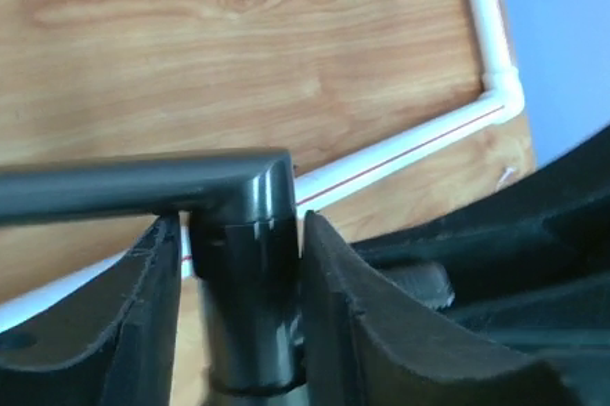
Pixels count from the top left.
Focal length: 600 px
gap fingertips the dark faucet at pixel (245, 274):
15 millimetres.
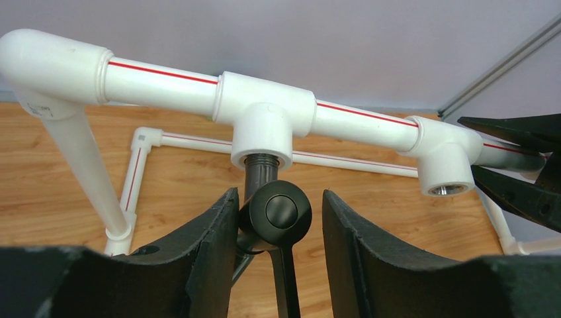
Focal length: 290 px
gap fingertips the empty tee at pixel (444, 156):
139 millimetres.
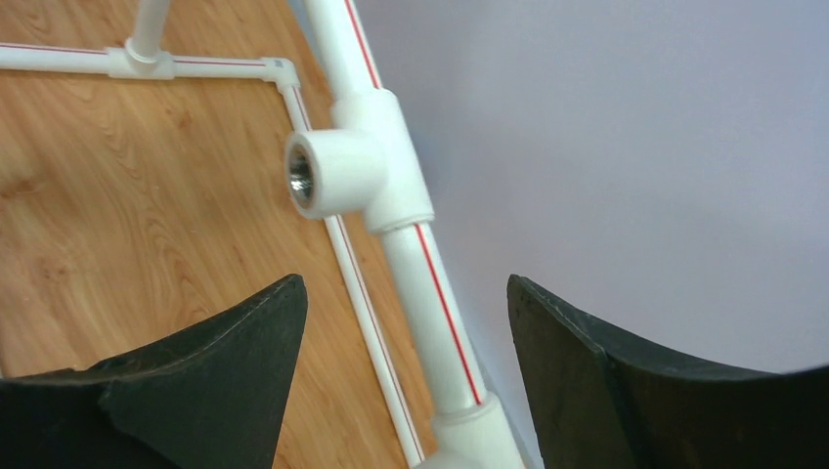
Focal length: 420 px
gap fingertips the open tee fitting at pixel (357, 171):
52 millimetres.
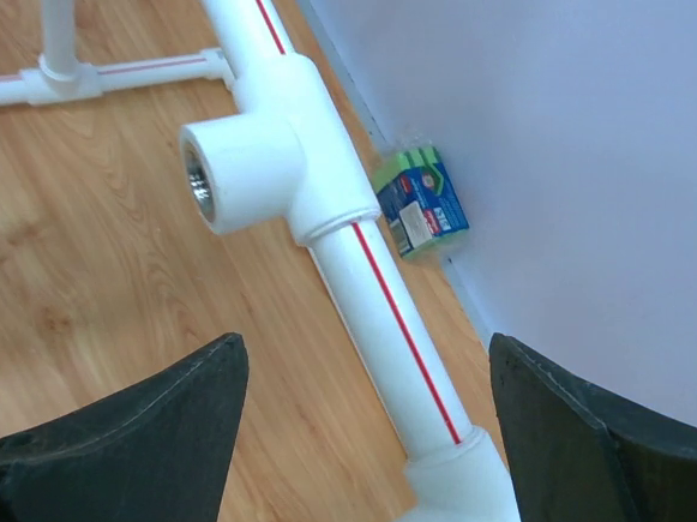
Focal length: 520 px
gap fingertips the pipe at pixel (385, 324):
27 millimetres.
